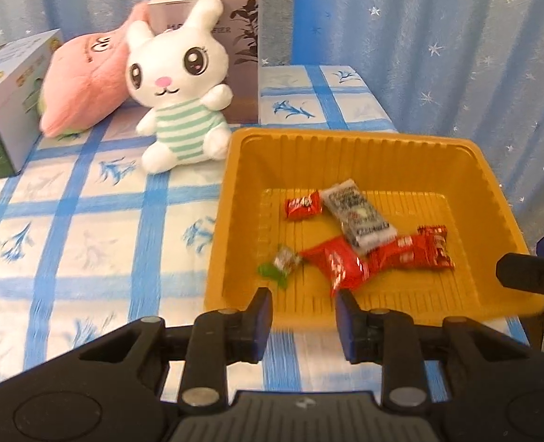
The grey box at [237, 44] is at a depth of 39.3cm.
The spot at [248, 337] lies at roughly 9.5cm from the camera.
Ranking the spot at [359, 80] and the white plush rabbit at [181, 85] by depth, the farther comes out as the spot at [359, 80].
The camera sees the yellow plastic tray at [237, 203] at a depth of 30.9cm.
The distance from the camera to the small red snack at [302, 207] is 35.5cm.
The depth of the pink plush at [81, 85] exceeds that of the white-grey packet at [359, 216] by 6.7cm.
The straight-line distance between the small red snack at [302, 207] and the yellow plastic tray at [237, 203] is 7.6cm.
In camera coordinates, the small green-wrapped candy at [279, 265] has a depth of 31.3cm.
